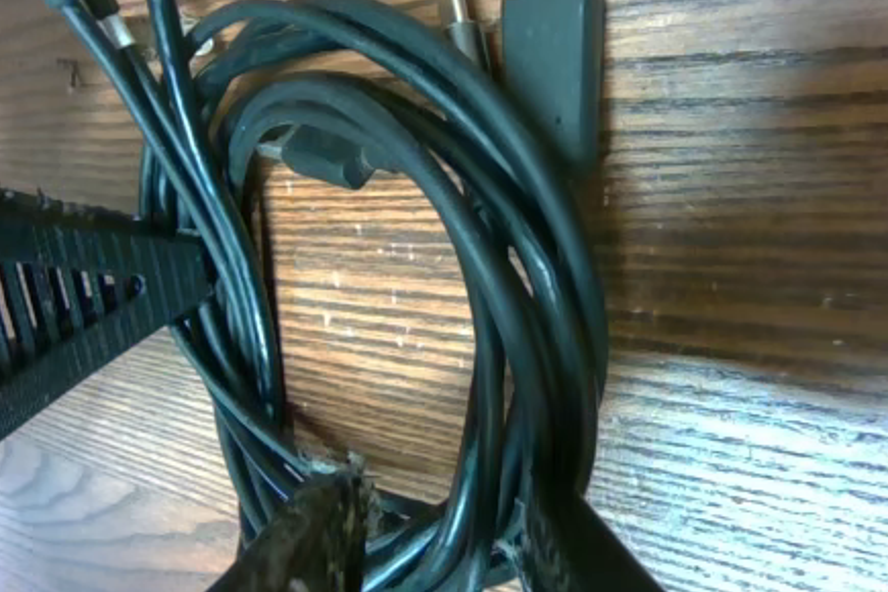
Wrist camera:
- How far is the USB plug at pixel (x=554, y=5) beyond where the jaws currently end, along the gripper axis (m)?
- 0.035 m
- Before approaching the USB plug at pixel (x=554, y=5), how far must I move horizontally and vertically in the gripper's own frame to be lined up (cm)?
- 1.5 cm right, 6.3 cm up
